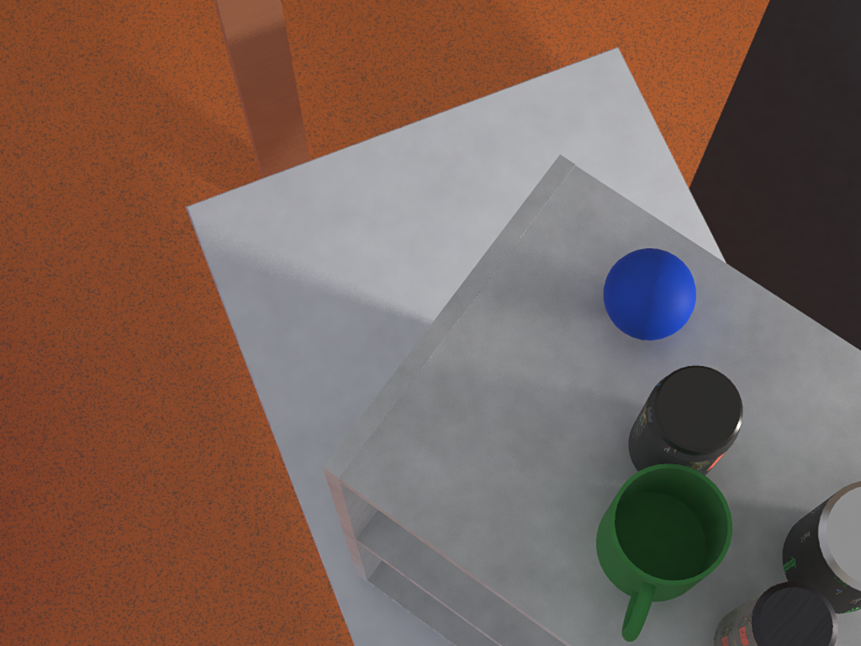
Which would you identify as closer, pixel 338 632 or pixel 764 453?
pixel 764 453

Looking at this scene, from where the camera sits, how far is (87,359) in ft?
8.312

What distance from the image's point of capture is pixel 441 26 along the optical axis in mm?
2734

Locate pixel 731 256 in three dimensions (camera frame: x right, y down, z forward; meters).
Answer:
(0.483, -0.107, 2.348)

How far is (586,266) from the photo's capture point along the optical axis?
43.82 inches

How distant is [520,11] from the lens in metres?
2.744

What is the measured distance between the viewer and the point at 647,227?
44.21 inches

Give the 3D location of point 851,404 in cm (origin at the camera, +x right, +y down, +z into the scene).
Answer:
(31.0, 6.0, 108.0)

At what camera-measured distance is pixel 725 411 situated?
95.8 centimetres

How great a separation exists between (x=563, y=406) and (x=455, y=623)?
0.538 metres

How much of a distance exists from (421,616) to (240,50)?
2.856 feet

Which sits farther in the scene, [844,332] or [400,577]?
[844,332]

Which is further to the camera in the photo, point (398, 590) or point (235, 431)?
point (235, 431)

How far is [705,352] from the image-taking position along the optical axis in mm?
1092

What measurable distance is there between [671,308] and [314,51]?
5.873 ft

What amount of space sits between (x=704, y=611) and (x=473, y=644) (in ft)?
1.789

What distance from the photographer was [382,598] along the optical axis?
1572mm
